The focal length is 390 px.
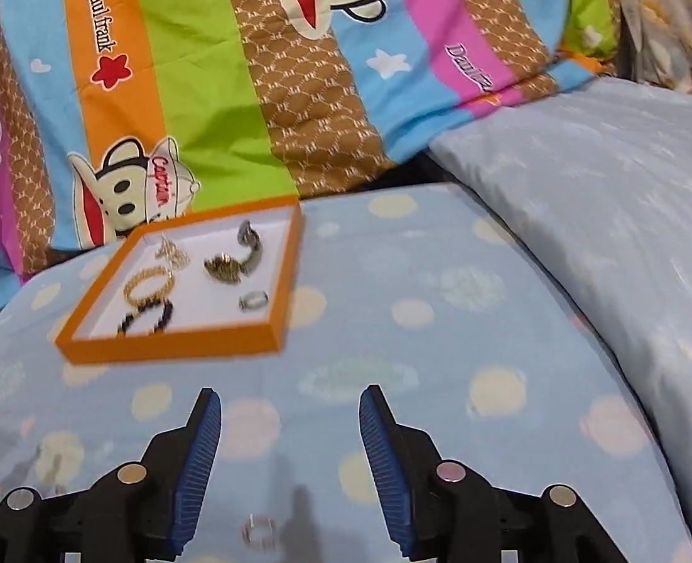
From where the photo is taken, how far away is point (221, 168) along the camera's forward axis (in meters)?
0.53

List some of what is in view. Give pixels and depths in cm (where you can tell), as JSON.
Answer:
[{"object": "striped monkey-print quilt", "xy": [193, 69], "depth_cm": 49.8}, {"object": "loose silver ring", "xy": [257, 531]}, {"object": "plain blue pillow", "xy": [633, 233]}, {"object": "orange tray", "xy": [175, 349], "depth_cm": 26.6}]

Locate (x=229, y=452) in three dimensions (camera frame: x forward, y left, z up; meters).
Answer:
(0.207, 0.067, -0.101)

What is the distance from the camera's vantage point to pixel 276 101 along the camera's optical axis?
1.661ft

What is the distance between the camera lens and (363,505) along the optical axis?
173 millimetres

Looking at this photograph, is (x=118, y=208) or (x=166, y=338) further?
(x=118, y=208)

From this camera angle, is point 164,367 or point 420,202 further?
point 420,202

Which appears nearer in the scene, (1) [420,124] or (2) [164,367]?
(2) [164,367]

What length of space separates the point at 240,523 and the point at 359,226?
29.2 cm

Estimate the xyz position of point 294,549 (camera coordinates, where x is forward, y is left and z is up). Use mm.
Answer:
(157, 21, -131)

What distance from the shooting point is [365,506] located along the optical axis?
172mm

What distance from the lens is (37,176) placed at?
51.3cm

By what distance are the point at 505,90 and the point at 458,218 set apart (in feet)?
1.04

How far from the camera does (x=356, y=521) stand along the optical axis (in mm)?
167

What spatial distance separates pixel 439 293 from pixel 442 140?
0.827 feet

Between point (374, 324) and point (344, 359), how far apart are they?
3.7 cm

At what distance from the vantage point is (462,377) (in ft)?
0.75

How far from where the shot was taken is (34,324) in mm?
351
